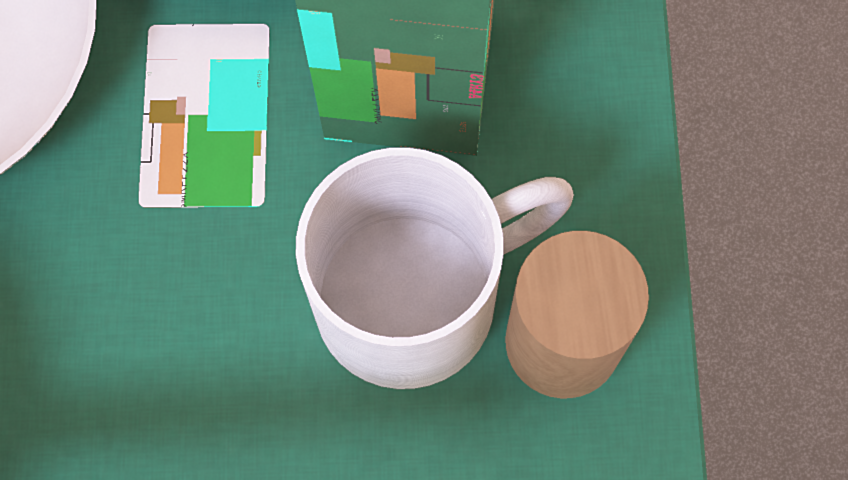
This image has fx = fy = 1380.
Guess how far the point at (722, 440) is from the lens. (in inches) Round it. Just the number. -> 56
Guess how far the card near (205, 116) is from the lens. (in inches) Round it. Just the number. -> 24
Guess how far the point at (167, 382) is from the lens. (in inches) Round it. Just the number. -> 22
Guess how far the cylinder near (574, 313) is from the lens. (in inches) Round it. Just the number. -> 20
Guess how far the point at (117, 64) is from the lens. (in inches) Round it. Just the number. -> 24
